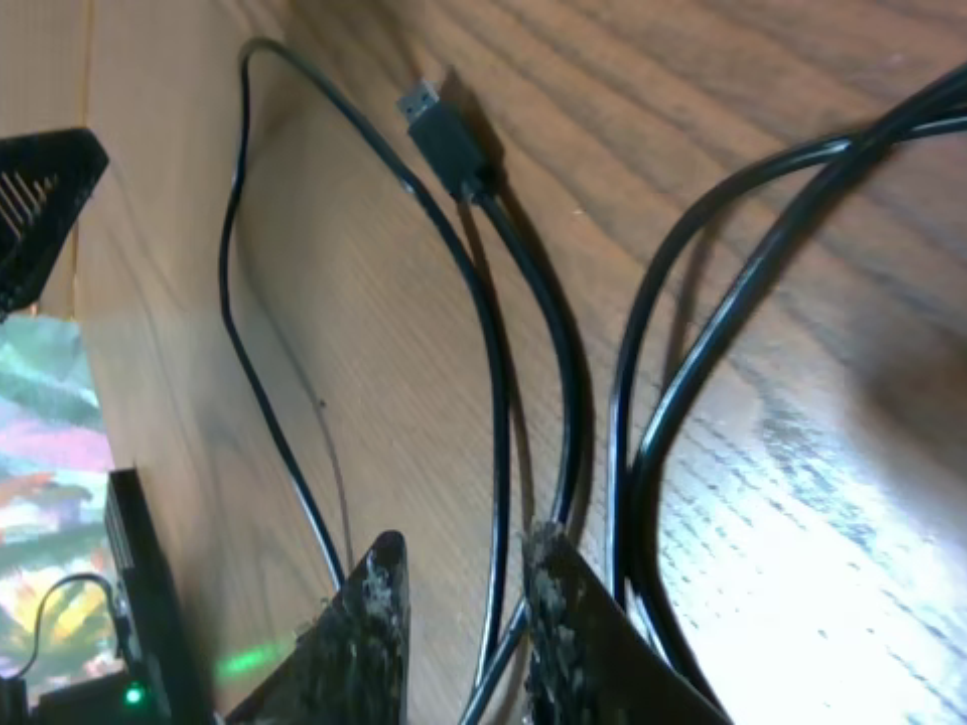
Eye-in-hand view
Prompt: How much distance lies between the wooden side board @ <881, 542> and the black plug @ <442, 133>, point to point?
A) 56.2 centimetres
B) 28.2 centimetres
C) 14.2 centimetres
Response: C

